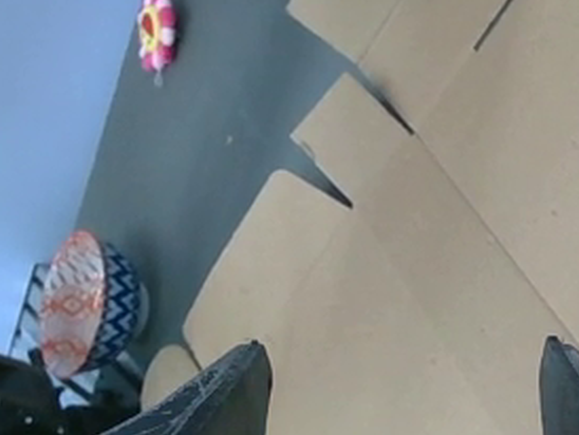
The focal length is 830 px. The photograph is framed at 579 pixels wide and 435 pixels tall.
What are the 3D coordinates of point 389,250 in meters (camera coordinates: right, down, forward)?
(0.060, 0.019, 0.488)

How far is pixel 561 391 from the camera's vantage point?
125mm

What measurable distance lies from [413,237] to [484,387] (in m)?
0.101

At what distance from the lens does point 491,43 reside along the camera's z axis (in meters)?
0.453

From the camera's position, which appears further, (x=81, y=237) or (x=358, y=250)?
(x=81, y=237)

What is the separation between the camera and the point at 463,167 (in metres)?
0.452

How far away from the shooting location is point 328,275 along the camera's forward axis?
0.528m

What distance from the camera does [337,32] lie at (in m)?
0.567

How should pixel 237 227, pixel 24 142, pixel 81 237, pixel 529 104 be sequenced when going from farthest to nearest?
pixel 24 142
pixel 81 237
pixel 237 227
pixel 529 104

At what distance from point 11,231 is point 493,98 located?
58.1 centimetres

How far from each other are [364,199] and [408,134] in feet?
0.165

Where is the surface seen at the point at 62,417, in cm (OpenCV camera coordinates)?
(-15.4, 13.8, 59.4)

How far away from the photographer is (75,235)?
2.340 feet

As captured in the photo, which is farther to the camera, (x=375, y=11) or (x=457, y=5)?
(x=375, y=11)

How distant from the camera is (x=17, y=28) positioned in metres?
0.818

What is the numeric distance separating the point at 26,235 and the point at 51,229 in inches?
0.98

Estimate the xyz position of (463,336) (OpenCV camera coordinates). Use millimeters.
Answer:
(92, 63, 429)

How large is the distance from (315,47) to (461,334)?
0.249 m

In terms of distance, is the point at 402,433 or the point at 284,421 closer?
the point at 402,433

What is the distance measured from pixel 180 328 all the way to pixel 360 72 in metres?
0.250

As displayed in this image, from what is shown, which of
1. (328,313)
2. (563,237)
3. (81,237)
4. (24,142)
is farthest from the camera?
(24,142)

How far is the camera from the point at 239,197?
62.7cm

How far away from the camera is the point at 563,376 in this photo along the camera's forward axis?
125 millimetres
